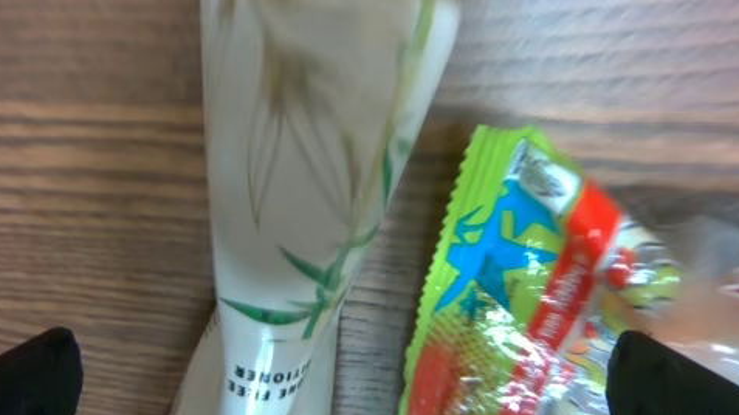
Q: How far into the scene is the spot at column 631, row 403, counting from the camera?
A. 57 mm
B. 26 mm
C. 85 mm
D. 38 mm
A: C
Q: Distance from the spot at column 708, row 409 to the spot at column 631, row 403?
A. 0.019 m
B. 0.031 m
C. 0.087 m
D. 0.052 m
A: A
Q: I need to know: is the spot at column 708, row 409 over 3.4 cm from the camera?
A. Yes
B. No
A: A
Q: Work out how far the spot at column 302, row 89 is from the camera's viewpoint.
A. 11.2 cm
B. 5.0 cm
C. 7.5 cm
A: C
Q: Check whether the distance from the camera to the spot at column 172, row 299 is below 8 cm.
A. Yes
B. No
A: B
